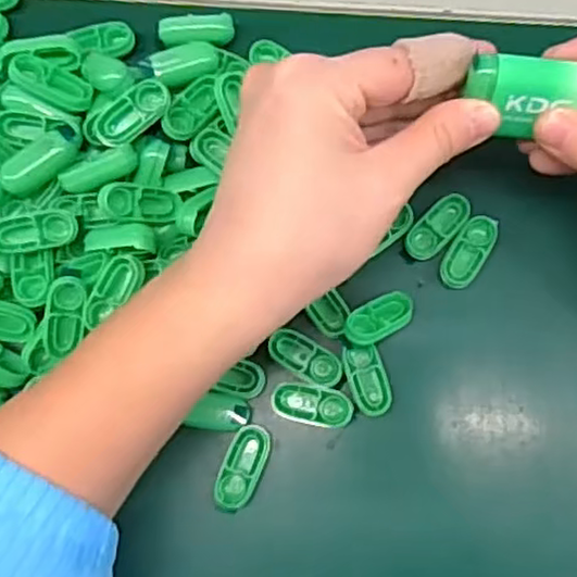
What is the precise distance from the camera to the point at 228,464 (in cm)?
30.2

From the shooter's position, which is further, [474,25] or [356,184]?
[474,25]

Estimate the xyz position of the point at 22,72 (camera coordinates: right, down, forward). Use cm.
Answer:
(-11.1, -9.1, 31.7)

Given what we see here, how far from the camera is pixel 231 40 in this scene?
339 millimetres

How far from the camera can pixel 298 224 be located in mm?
236

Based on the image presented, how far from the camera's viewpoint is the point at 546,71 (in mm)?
247

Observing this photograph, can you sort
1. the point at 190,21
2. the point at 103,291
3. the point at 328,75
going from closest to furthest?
the point at 328,75 < the point at 103,291 < the point at 190,21

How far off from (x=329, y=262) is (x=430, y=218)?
9.0 cm

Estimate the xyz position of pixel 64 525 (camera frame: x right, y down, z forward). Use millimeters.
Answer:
(-72, 77, 243)

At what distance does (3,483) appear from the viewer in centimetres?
24.0

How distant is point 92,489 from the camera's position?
0.25 m

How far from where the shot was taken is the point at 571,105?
0.820ft

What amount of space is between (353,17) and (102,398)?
214 mm

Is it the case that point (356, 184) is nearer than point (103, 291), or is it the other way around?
point (356, 184)

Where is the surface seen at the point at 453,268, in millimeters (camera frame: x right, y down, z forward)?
(73, -9, 311)

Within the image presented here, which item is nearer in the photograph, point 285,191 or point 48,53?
point 285,191

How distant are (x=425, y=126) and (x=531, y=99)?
0.134ft

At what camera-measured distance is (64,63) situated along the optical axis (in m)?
0.32

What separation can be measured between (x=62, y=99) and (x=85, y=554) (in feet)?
0.62

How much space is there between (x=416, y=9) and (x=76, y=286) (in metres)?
0.20

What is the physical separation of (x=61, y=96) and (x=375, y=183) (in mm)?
160

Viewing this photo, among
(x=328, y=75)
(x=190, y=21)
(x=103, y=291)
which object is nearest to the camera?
(x=328, y=75)

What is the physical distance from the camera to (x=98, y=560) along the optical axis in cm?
25.6
